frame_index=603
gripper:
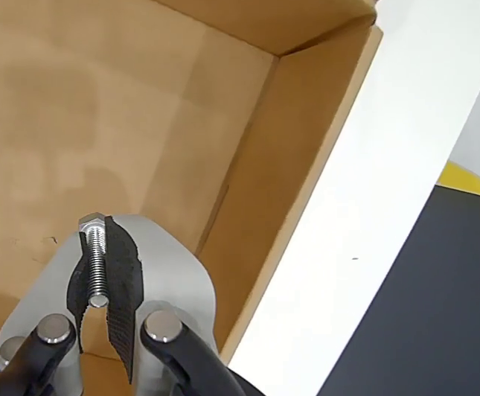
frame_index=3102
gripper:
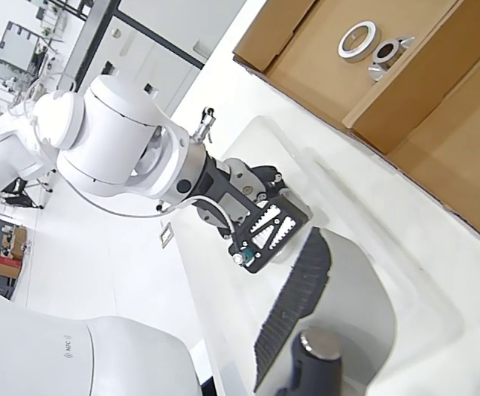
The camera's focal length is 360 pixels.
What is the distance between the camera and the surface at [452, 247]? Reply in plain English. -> The depth of the surface at [452, 247] is 36.2 centimetres.
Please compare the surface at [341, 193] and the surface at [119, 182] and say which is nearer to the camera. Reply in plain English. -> Comparing the surface at [341, 193] with the surface at [119, 182], the nearer to the camera is the surface at [119, 182].
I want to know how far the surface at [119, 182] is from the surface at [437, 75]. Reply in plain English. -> The distance from the surface at [119, 182] to the surface at [437, 75] is 32.5 centimetres.
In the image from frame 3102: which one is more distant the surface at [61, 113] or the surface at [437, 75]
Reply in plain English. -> Comparing the surface at [437, 75] and the surface at [61, 113], the more distant object is the surface at [437, 75].
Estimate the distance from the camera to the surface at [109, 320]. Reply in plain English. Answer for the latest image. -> The distance from the camera to the surface at [109, 320] is 53.3 centimetres.
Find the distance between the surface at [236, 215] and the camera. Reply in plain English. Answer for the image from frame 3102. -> Measured from the camera, the surface at [236, 215] is 35.2 centimetres away.
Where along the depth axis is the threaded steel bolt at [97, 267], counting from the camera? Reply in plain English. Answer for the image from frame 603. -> The threaded steel bolt at [97, 267] lies at roughly 11.3 centimetres from the camera.
